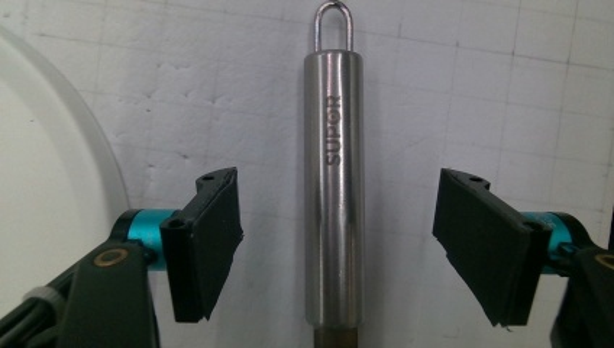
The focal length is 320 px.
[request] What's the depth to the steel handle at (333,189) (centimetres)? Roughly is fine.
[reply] Depth: 11 centimetres.
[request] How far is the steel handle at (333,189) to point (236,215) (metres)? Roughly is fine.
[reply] ~0.04 metres
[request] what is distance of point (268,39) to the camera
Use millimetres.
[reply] Around 126 millimetres.
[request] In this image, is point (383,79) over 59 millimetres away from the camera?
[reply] yes
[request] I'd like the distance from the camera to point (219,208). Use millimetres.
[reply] Approximately 80 millimetres.
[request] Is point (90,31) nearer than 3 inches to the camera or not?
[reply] no
